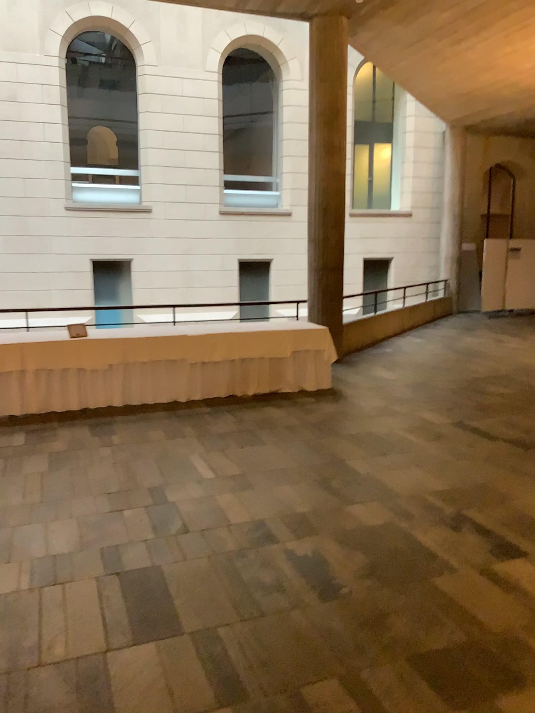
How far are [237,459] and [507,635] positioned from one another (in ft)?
8.25

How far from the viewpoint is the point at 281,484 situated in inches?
163

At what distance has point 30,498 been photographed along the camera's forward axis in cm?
385

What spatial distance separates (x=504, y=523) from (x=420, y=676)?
1.55 meters

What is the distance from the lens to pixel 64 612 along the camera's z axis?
8.62 feet

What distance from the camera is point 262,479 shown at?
4.23m

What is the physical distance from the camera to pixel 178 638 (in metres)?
2.45

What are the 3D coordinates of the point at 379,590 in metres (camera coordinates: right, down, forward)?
(0.53, 1.14, 2.80)

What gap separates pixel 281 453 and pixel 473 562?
197 centimetres

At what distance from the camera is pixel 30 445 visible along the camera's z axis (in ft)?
16.2

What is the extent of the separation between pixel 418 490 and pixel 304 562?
1.29 metres

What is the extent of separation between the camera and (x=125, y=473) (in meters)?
4.31

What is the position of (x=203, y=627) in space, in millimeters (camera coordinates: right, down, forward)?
(-267, 1180, 2523)

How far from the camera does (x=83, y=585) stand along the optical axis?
9.35 feet

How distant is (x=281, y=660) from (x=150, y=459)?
2.53 metres

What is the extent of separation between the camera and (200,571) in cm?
298

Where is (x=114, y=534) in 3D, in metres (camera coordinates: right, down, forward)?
(-0.86, 1.05, 3.36)
